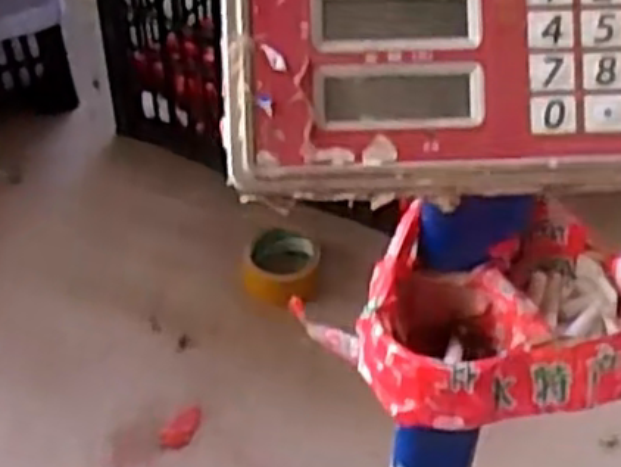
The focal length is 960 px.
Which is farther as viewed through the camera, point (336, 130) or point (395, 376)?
point (395, 376)

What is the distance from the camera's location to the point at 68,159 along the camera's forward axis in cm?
124.1

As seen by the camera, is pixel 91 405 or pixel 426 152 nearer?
pixel 426 152

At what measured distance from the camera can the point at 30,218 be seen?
3.841ft

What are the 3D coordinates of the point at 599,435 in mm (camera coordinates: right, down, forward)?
(301, 210, 979)

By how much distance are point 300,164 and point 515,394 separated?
0.16 metres

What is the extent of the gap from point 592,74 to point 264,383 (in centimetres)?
66.3

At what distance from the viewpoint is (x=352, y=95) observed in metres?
0.40

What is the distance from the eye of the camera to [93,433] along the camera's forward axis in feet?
3.19

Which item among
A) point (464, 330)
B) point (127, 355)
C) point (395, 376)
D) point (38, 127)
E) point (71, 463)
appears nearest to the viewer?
point (395, 376)

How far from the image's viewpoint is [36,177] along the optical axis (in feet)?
3.99

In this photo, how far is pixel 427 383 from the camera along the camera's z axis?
1.503 ft

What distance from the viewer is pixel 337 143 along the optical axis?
1.308 feet

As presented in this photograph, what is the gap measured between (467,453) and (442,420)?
20.6 cm

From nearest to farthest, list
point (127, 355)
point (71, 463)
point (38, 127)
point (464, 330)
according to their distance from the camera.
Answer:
1. point (464, 330)
2. point (71, 463)
3. point (127, 355)
4. point (38, 127)

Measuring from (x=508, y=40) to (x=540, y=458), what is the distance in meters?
0.66

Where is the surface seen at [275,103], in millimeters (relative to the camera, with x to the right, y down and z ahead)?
(-14, -53, 396)

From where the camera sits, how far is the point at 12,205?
1182mm

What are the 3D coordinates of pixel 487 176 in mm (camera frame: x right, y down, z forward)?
(75, -24, 402)

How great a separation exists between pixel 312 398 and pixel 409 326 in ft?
1.61

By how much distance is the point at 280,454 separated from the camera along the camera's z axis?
95.0 centimetres
